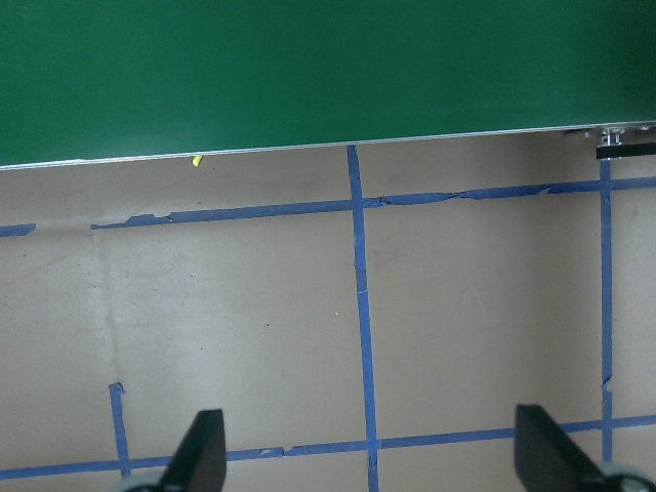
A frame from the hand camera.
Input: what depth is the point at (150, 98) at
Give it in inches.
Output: 14.4
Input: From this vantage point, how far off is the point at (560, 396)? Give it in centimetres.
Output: 47.8
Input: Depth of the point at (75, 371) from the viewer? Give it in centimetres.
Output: 46.4
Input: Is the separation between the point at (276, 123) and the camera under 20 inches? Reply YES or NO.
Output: YES
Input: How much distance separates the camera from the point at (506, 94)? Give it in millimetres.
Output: 374
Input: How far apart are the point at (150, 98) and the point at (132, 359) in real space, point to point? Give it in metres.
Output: 0.251
